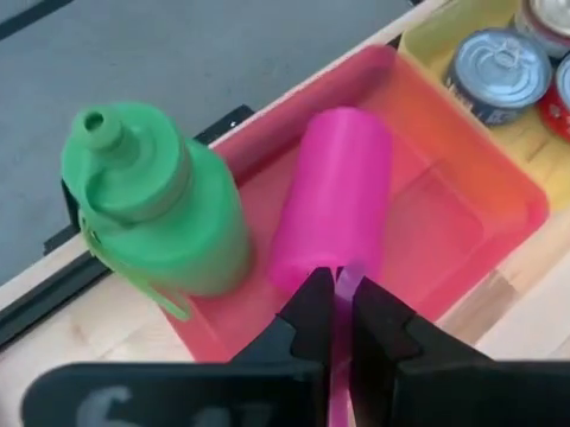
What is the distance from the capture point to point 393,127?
0.354 m

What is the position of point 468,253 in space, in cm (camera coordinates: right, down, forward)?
(15.4, 3.3, 31.6)

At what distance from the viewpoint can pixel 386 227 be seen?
325 millimetres

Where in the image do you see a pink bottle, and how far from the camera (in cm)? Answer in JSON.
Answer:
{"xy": [334, 195], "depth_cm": 24.8}

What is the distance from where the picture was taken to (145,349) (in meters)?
0.301

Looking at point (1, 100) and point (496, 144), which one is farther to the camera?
point (1, 100)

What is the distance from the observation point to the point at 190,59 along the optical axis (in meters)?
1.511

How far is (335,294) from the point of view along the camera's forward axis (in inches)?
3.46

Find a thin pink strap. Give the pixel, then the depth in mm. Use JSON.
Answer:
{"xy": [343, 285], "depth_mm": 91}

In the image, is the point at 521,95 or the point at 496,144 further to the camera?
the point at 521,95

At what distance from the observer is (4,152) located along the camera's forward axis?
55.79 inches

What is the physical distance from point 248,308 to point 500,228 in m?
0.217

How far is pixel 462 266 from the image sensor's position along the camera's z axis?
31.1cm

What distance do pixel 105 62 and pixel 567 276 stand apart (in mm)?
1666

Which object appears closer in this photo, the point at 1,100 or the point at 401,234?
the point at 401,234

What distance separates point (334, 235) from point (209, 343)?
0.127 m

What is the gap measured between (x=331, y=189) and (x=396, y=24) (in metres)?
0.237

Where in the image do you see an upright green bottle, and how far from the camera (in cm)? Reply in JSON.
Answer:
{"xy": [151, 195], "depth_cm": 14.1}

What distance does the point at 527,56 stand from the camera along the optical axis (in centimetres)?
33.7

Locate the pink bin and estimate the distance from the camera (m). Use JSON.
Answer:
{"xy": [477, 178], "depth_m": 0.307}

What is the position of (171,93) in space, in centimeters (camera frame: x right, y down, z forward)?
(-42.5, -45.3, 146.6)
